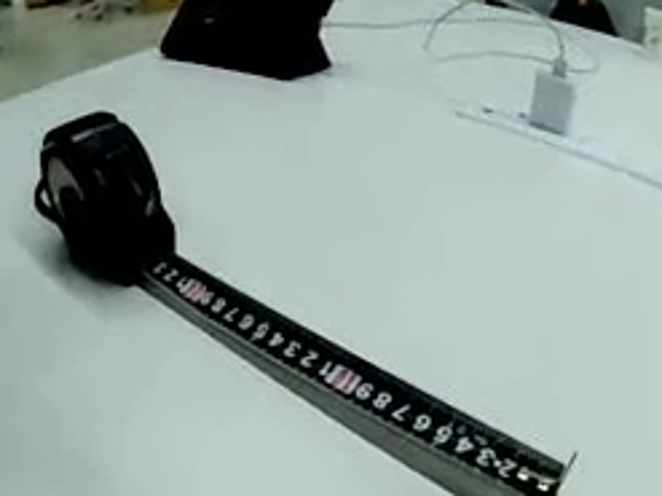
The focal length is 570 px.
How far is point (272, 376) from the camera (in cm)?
25.4
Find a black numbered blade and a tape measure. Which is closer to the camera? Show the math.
Black numbered blade: at (483, 467), depth ≈ 19.6 cm
Tape measure: at (97, 189), depth ≈ 28.7 cm
Comparison: 19.6 < 28.7
Closer to the camera: black numbered blade
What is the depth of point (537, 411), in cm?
23.0
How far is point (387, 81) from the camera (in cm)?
58.5
